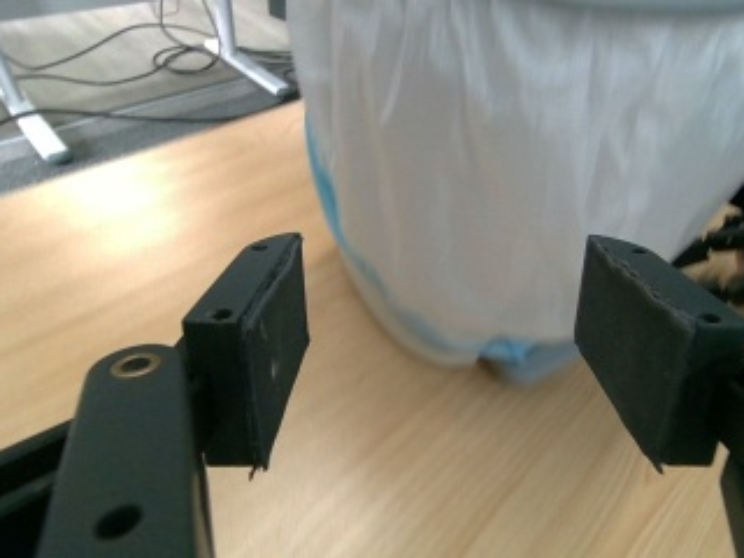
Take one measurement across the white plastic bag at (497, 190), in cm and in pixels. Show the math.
True size ≈ 22.6 cm
Edges: (319, 190), (735, 190)
Apparent size = 735 − 319 = 416 px
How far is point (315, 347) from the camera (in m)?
0.346
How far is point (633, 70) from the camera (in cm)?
18.5
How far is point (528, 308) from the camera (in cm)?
24.9
